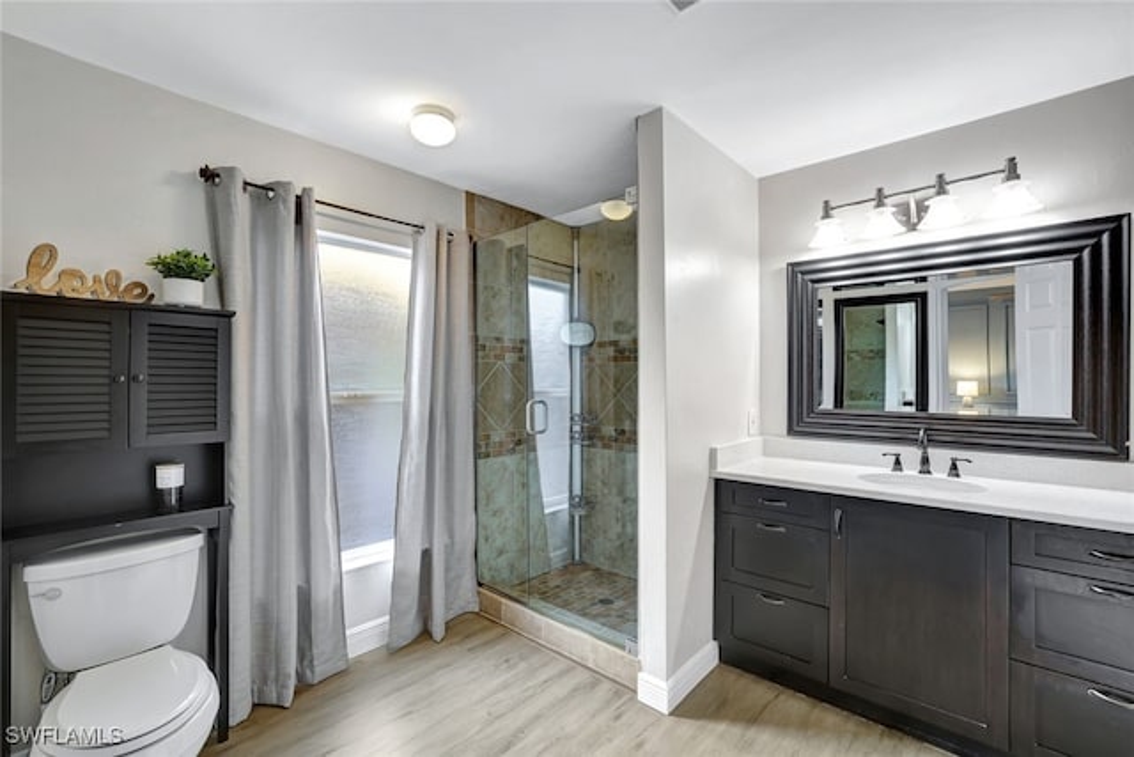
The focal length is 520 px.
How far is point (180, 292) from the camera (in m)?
1.831
